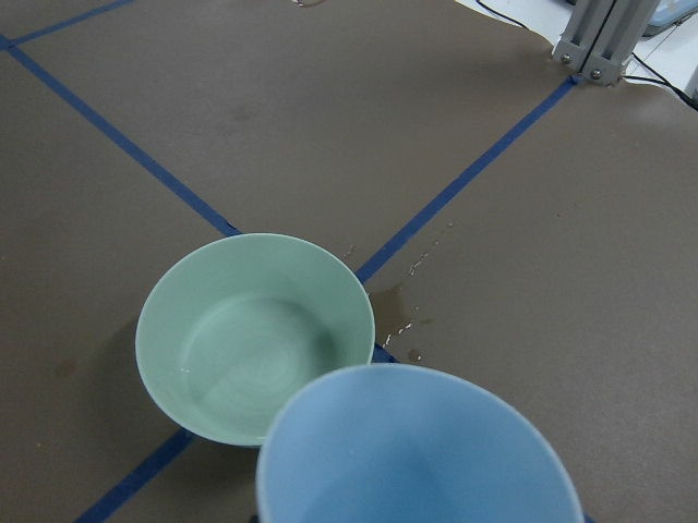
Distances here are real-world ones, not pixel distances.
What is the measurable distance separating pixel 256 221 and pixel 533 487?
259mm

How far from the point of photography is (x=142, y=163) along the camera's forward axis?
1.264 feet

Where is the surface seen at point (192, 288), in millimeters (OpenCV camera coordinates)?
(-89, 16, 287)

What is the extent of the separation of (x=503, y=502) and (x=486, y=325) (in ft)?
0.57

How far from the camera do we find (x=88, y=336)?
0.30m

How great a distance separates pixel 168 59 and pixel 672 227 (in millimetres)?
457

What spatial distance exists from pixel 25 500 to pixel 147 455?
0.190ft

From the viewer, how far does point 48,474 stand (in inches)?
9.87

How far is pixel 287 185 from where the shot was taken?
0.38m

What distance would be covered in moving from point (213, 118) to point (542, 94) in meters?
0.31

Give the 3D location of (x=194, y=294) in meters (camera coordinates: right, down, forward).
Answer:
(-0.089, 0.020, 0.290)

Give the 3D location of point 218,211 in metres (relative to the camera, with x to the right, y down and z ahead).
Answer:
(-0.094, -0.034, 0.363)

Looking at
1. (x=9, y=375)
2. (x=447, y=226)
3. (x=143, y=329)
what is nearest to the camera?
(x=143, y=329)

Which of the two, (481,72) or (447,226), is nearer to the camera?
(447,226)

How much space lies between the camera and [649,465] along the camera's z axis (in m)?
0.28

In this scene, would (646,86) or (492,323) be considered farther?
(646,86)

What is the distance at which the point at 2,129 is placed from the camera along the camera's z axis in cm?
39.7

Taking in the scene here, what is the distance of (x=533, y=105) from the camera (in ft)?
1.53

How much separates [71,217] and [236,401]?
18.3 cm

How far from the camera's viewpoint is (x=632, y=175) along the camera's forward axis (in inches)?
16.55

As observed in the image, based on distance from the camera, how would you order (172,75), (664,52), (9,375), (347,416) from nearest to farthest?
1. (347,416)
2. (9,375)
3. (172,75)
4. (664,52)

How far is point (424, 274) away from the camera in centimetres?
34.3

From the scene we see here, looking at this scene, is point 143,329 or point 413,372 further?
point 143,329
